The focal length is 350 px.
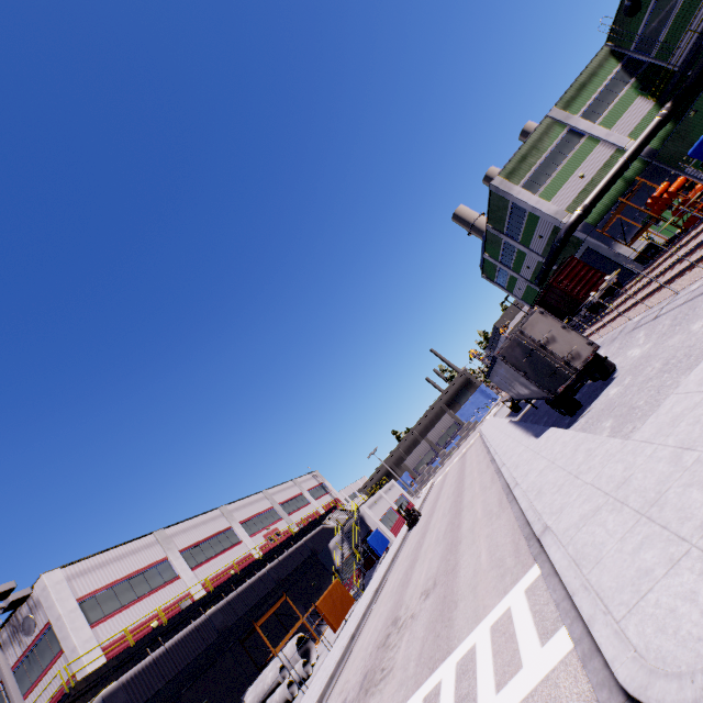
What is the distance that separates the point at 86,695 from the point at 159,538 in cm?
1083

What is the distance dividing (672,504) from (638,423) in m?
5.04

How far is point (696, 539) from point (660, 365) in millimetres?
8705

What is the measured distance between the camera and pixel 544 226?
34.0 meters

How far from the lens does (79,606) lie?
21.0 meters

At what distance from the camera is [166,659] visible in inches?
867

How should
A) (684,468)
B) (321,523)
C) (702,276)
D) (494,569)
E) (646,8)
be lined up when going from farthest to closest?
(321,523) > (646,8) > (702,276) > (494,569) > (684,468)

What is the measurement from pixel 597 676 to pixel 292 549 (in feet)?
132

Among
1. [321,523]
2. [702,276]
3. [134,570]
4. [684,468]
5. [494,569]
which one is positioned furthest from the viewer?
[321,523]

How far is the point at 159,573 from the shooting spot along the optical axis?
1040 inches

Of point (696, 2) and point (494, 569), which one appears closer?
point (494, 569)

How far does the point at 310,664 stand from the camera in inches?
814

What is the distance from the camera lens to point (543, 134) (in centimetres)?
3319

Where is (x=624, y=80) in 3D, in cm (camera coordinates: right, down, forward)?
(2472, -2452, 3183)

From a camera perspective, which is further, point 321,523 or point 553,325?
point 321,523

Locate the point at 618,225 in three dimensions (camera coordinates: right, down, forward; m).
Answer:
(22.78, -10.71, 29.94)

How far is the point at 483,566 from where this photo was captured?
1007 cm

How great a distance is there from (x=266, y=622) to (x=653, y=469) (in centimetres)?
3315

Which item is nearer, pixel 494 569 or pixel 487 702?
pixel 487 702

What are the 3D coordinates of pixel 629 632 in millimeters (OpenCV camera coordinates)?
(3068, 3092, 3873)

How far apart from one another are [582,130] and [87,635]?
52637 millimetres

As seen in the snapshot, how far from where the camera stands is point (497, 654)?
6273 millimetres

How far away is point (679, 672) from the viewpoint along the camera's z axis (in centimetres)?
309
